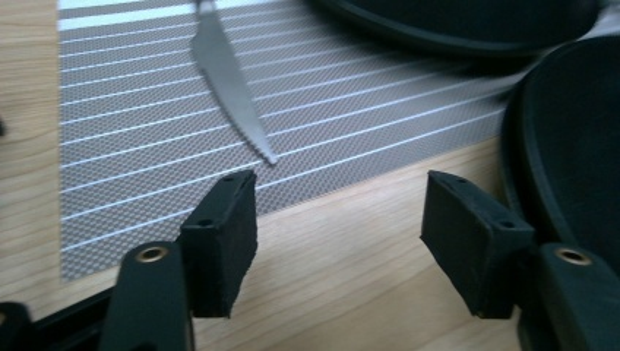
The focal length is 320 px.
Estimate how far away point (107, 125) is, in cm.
14.4
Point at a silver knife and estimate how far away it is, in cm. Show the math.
Pixel: (212, 48)
Opposite edges: (213, 91), (243, 78)
Size in pixels = sqrt((243 - 213)^2 + (91 - 78)^2) = 33 px
True size ≈ 1.7 cm
Depth = focal length * true size / size in pixels = 320 * 1.7 / 33 = 16.5 cm
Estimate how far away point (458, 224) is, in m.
0.08
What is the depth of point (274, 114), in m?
0.16
